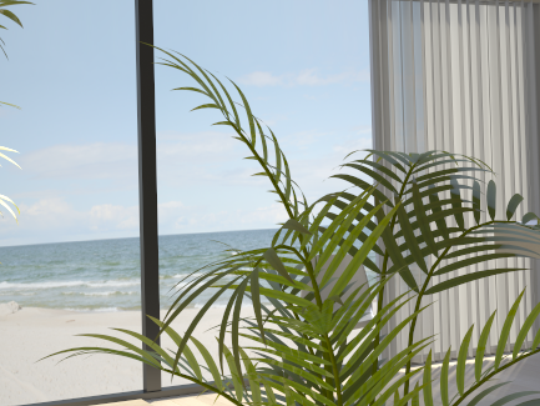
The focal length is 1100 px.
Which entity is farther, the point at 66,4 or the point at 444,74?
the point at 66,4

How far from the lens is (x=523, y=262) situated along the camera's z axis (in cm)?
637

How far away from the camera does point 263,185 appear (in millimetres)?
16342

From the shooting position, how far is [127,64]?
1585cm

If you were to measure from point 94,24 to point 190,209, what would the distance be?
118 inches

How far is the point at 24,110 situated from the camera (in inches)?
609

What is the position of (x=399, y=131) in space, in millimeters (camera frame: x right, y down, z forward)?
(710, -390, 6008)

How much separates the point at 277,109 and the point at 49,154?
11.0 feet

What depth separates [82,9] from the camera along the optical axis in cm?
1566

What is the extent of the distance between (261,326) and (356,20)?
15.5m

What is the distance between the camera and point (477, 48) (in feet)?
20.4

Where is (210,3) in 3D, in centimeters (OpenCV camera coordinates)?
(-88, -293, 1610)

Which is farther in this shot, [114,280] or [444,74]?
[114,280]

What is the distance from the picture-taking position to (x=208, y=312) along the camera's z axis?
53.2 ft

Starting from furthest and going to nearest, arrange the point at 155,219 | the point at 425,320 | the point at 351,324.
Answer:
the point at 425,320 > the point at 155,219 > the point at 351,324

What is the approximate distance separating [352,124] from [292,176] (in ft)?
3.94

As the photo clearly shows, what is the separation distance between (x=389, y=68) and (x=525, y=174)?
109cm

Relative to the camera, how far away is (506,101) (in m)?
6.31

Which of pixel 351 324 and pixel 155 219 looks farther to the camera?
pixel 155 219

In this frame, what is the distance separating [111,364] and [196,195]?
266 cm

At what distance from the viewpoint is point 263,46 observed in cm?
1627

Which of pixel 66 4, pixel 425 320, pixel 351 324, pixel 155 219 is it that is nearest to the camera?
pixel 351 324

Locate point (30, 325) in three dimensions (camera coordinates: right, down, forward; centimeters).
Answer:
(-331, 168, 1558)
